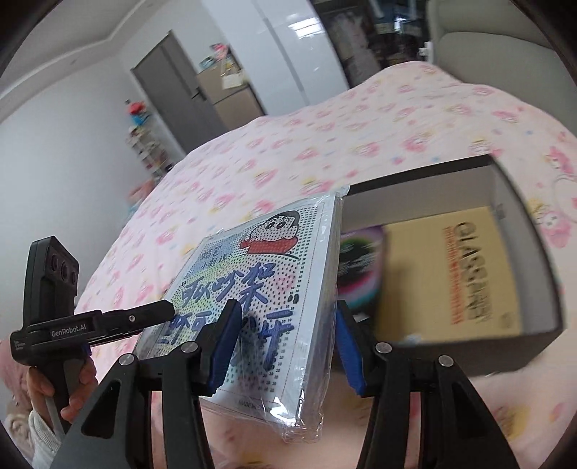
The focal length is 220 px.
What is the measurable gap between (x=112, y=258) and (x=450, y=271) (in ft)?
3.945

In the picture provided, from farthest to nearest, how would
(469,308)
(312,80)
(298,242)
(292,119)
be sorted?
(312,80)
(292,119)
(469,308)
(298,242)

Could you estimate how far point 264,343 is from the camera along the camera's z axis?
0.104 meters

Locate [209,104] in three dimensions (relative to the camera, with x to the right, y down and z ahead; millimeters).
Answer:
(-918, -1717, 2166)

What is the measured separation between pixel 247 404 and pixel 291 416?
24mm

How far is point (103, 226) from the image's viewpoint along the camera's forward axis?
1.770 meters

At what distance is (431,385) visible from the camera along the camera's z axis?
5.5 centimetres

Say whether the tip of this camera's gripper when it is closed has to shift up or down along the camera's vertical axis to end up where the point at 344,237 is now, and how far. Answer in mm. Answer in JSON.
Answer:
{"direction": "up", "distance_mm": 51}

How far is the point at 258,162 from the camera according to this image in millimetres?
756

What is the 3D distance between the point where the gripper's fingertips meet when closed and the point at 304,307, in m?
0.023

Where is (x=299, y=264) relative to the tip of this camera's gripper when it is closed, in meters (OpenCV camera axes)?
(0.007, -0.026, 0.004)

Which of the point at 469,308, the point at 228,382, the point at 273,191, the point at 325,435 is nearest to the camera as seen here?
the point at 228,382

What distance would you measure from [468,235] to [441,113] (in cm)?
42.1

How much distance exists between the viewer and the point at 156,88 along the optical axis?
2008 mm

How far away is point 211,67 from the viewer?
58.70 inches

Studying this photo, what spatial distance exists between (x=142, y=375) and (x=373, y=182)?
1.070 ft

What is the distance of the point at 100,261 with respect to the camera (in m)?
1.722

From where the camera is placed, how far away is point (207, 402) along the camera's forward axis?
9.5 cm

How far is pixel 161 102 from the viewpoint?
217.0 centimetres

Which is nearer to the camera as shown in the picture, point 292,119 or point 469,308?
point 469,308

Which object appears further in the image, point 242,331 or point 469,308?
point 469,308

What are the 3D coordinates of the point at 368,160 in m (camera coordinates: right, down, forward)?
(0.211, -0.220, 0.508)

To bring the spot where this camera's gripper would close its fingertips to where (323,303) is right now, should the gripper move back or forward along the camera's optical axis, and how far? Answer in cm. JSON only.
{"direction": "back", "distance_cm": 2.2}

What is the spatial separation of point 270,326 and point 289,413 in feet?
0.155

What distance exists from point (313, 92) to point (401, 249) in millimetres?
1812

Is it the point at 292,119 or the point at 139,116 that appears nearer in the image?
the point at 292,119

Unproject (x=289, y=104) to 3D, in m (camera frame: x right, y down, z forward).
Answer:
(0.034, -1.250, 1.669)
